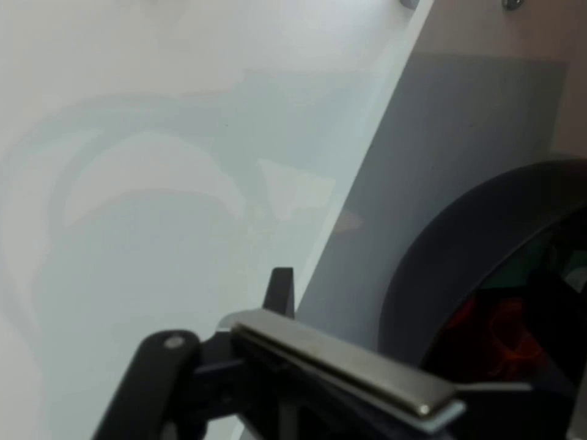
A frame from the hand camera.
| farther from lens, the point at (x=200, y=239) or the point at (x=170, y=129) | the point at (x=200, y=239) |
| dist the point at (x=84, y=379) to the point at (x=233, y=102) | 8 inches |
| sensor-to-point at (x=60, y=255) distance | 10 inches |
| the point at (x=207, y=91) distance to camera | 9 inches |
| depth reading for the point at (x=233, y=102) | 9 inches |
